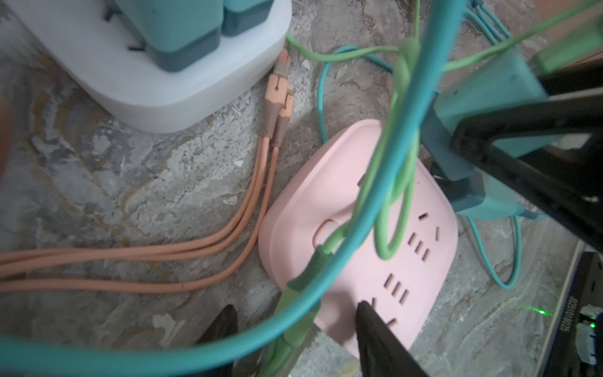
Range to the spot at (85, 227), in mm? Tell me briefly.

88 mm.

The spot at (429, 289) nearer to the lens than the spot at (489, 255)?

Yes

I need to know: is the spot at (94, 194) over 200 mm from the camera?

No

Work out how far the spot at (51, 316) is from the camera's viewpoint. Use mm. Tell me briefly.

Approximately 82 mm.

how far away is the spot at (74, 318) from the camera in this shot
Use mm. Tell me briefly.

84 mm or so.

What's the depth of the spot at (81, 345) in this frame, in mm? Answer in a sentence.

It's 84 mm away.

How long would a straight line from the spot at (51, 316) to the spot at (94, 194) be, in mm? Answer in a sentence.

It's about 46 mm.

